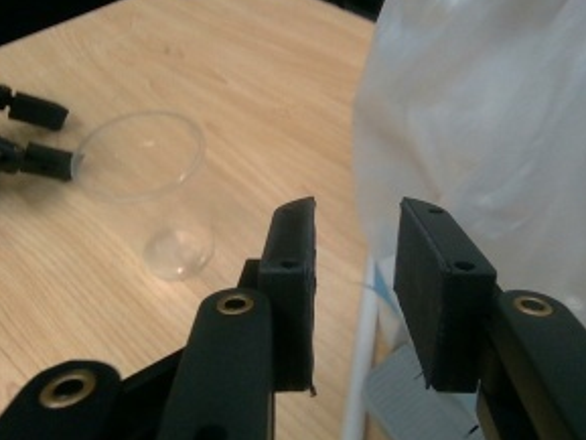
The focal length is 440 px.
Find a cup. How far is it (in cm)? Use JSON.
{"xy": [138, 161], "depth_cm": 27.3}
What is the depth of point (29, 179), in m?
0.352
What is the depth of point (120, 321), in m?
0.275
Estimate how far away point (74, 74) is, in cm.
44.7
